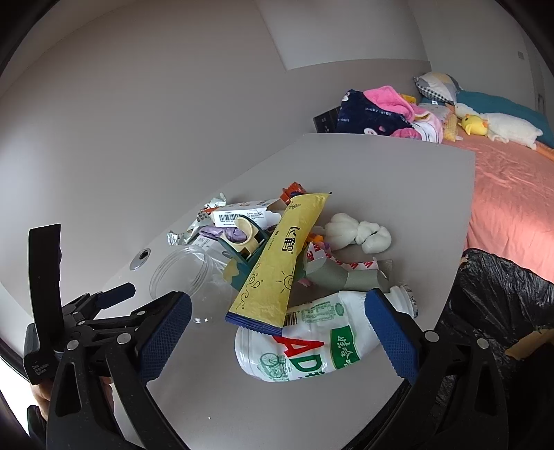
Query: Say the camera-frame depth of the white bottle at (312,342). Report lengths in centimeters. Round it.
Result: 14 centimeters.
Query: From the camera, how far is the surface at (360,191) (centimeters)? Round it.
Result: 30 centimeters.
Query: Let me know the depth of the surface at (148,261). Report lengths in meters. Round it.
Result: 0.37 meters.
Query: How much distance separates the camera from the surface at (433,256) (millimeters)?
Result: 180 millimeters.
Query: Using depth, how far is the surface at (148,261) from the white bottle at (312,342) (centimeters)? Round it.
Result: 37 centimeters.
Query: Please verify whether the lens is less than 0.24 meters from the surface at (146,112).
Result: No.
